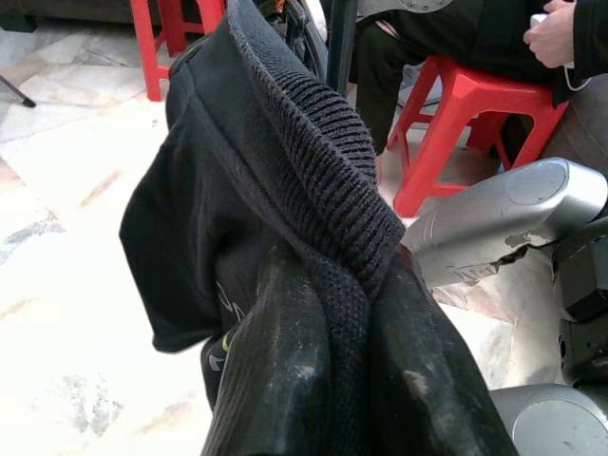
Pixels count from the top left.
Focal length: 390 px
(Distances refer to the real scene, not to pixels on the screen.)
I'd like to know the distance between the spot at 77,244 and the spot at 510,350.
45.8 in

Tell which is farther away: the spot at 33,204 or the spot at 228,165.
the spot at 33,204

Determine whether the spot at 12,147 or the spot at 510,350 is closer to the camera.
the spot at 510,350

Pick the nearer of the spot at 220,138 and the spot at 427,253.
the spot at 220,138

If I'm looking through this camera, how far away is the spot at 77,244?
41.0 in

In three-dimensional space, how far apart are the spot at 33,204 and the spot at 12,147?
10.9 in

